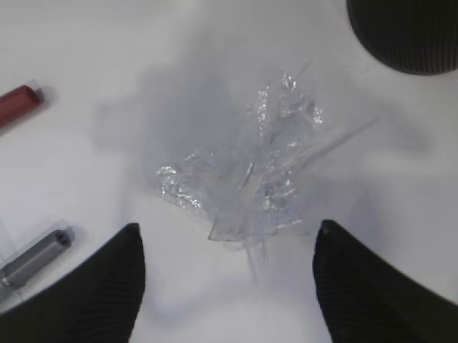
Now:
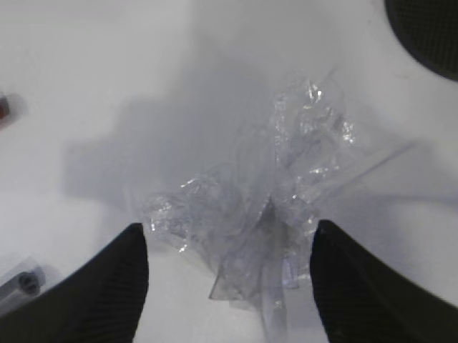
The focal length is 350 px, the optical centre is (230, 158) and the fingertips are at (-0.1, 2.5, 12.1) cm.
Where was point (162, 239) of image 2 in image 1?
[170, 199]
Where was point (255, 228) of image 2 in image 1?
[243, 188]
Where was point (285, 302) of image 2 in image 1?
[266, 244]
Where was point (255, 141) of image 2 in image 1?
[243, 120]
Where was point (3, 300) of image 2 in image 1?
[42, 252]
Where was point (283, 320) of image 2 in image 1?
[264, 257]
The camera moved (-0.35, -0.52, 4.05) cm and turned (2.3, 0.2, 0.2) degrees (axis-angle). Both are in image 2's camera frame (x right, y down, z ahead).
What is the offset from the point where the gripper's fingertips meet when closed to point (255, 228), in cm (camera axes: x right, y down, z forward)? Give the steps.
Same point in image 1: (243, 188)
Lens distortion: small
With the camera's turn undone = (243, 188) rotated by (-2.3, -0.2, -0.2) degrees = (242, 202)
Disparity in y = 202 - 228 = -26 px
Pixels from centre = 202 - 158 = 44 px
Depth = (focal length · move down - pixels from centre · move ahead) / disparity = (350 · (-0.52) - 44 · 4.05) / (-26) = (-182 - 178.2) / (-26) = -360.2 / (-26) = 13.9 cm
Right of the camera = (x - centre x) · depth / focal length = (255 - 230) · 13.9 / 350 = 1.0 cm
Down from the camera = (y - centre y) · depth / focal length = (228 - 158) · 13.9 / 350 = 2.8 cm
From the fingertips = (right, down, depth) - fingertips = (1.0, 2.8, 13.9) - (-0.1, 2.5, 12.1) = (1.1, 0.3, 1.8) cm
Would the fingertips close on that exact spot? maybe
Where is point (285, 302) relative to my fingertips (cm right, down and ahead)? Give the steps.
Same point in image 1: (266, 244)
Lens distortion: small
With the camera's turn undone = (266, 244) rotated by (-2.3, -0.2, -0.2) degrees = (265, 259)
Disparity in y = 259 - 302 = -43 px
Pixels from centre = 259 - 158 = 101 px
Depth = (focal length · move down - pixels from centre · move ahead) / disparity = (350 · (-0.52) - 101 · 4.05) / (-43) = (-182 - 409.05) / (-43) = -591.05 / (-43) = 13.7 cm
Right of the camera = (x - centre x) · depth / focal length = (285 - 230) · 13.7 / 350 = 2.2 cm
Down from the camera = (y - centre y) · depth / focal length = (302 - 158) · 13.7 / 350 = 5.6 cm
From the fingertips = (right, down, depth) - fingertips = (2.2, 5.6, 13.7) - (-0.1, 2.5, 12.1) = (2.3, 3.1, 1.6) cm
Would the fingertips close on that exact spot? no
